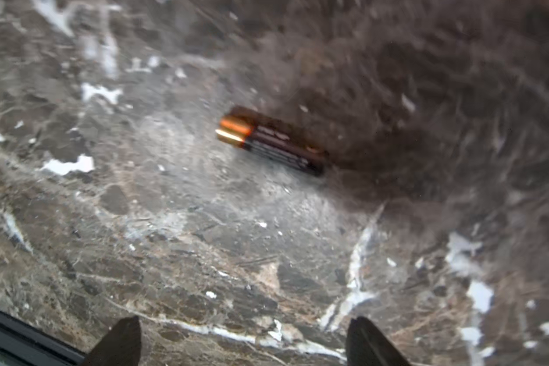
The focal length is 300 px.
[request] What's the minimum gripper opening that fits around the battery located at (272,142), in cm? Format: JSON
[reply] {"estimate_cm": 1.5}
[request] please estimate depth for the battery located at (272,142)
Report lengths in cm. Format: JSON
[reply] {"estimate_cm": 11.1}
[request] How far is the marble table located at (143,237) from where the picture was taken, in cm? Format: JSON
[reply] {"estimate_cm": 15.5}
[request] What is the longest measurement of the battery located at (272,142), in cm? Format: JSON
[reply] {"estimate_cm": 4.5}
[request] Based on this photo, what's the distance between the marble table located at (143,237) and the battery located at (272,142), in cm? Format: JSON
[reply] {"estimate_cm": 8.9}
